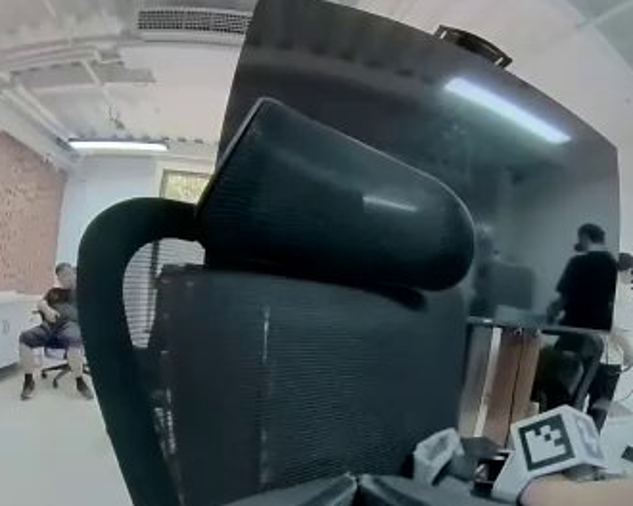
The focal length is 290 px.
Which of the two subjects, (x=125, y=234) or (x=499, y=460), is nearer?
(x=499, y=460)

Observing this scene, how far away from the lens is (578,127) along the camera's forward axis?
1035mm

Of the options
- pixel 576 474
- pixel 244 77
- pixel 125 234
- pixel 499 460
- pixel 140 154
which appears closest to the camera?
pixel 576 474

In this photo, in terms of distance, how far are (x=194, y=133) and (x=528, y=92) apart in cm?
360.7

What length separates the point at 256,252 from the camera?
1.252ft

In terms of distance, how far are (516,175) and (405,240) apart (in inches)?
31.60

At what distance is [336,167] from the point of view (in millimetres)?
402

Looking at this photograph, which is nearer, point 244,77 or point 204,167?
point 244,77

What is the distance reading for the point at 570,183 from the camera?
97.0 cm

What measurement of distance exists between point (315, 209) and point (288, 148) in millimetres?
84

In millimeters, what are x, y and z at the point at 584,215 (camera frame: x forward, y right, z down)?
(966, 1129, -236)

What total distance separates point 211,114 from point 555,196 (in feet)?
11.00

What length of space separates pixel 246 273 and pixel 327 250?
11.2 centimetres

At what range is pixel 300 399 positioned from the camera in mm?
352

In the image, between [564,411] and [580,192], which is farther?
[580,192]

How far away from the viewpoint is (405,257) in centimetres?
43.4

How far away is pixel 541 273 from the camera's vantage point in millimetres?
888

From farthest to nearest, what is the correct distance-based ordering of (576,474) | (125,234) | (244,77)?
1. (244,77)
2. (125,234)
3. (576,474)

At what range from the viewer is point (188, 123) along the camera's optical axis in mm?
3401

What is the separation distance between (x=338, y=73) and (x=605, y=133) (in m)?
3.60

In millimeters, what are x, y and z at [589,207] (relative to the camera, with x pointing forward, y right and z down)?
(980, 1183, -281)

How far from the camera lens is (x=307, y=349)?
374 millimetres

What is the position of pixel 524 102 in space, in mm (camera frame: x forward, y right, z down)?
(976, 792, -660)
